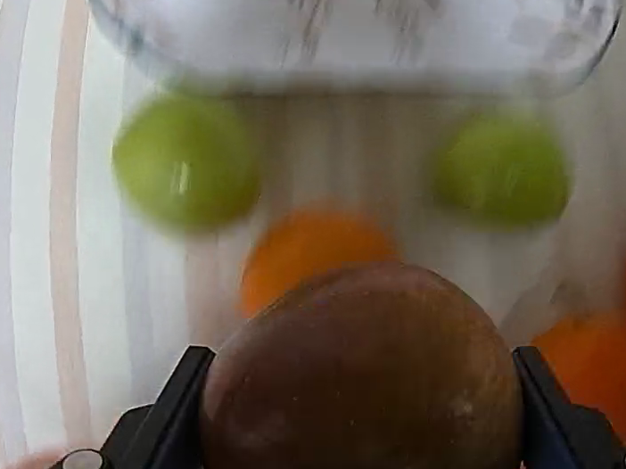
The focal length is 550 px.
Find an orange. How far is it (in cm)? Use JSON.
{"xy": [313, 242], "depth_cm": 22.0}
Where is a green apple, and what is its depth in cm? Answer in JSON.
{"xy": [185, 154], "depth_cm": 21.4}
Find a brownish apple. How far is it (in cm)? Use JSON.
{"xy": [363, 415], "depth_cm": 8.4}
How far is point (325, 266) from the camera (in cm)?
21.5
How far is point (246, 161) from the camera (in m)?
0.235
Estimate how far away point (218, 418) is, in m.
0.090
